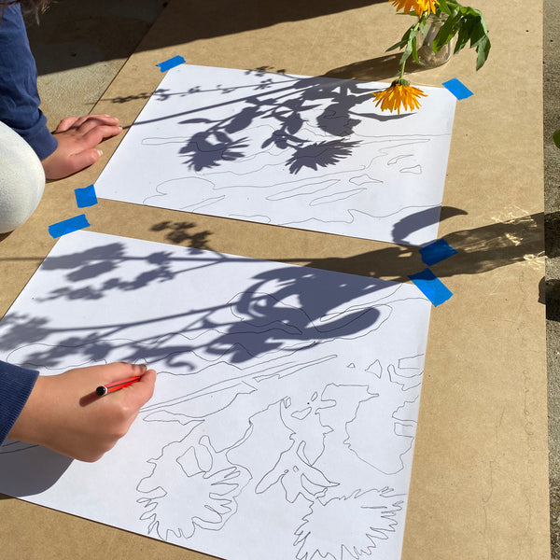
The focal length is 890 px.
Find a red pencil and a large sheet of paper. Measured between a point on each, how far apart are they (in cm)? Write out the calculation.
Red pencil: pixel (117, 385), depth ≈ 95.1 cm
Large sheet of paper: pixel (286, 155), depth ≈ 115.2 cm
Offset across the image ≈ 32.8 cm
Depth offset = 115.2 - 95.1 = 20.1 cm
Distance = sqrt(offset across the image^2 + depth offset^2) = sqrt(32.8^2 + 20.1^2) = 38.5 cm
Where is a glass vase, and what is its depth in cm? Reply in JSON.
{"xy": [427, 41], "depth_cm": 121.3}
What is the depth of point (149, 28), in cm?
136.1
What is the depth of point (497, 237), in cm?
106.4
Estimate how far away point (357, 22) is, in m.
1.32
